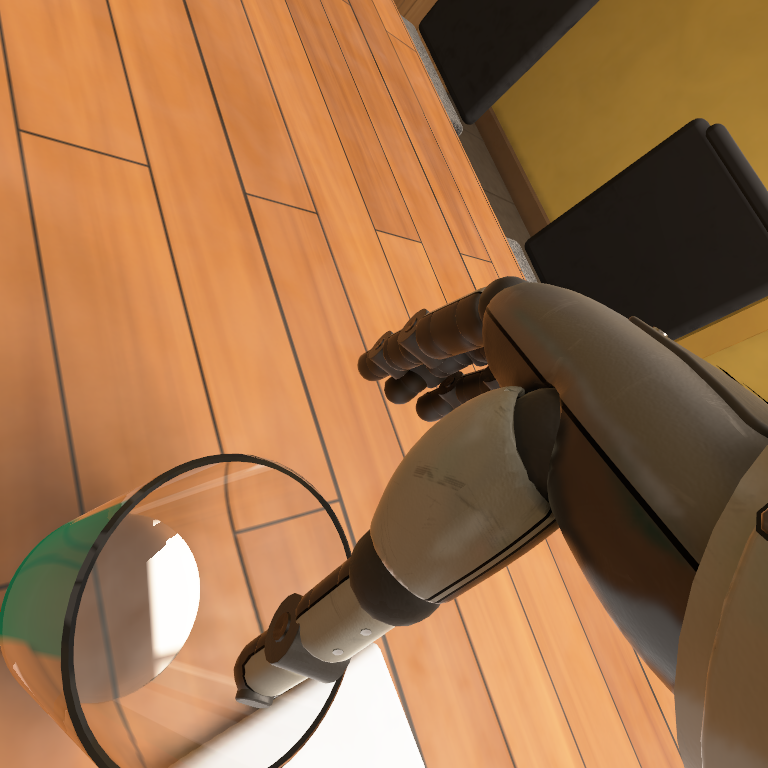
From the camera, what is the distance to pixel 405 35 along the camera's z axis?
0.683m

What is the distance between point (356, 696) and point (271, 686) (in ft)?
0.411

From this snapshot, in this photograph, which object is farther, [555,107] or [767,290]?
[555,107]

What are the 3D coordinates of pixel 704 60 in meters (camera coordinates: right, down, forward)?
(1.575, -1.590, 2.496)

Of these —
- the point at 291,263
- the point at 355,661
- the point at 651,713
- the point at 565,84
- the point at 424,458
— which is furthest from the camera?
the point at 565,84

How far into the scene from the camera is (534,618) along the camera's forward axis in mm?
334

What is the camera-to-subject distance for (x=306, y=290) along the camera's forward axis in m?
0.324

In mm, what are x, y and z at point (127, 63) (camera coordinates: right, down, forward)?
(-154, -193, 305)

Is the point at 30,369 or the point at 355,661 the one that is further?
the point at 355,661

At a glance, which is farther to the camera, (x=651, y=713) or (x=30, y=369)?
(x=651, y=713)

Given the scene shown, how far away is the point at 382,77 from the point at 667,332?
3.131ft

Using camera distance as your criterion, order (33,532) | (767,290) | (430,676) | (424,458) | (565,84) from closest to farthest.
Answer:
1. (424,458)
2. (33,532)
3. (430,676)
4. (767,290)
5. (565,84)

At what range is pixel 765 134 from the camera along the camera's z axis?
2341mm

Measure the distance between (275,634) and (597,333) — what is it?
8.6cm

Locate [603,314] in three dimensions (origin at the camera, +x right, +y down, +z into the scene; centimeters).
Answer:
(3.8, -1.2, 8.7)

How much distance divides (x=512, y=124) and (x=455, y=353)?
3565 mm

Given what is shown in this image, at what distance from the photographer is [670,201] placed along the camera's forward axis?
119.1cm

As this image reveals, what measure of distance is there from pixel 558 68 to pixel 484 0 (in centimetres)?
180.3

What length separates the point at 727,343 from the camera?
2.362 metres

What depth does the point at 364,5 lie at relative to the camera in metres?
0.627

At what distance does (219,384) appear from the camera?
251mm

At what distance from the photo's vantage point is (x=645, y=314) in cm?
123.5

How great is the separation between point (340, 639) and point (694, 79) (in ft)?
10.764
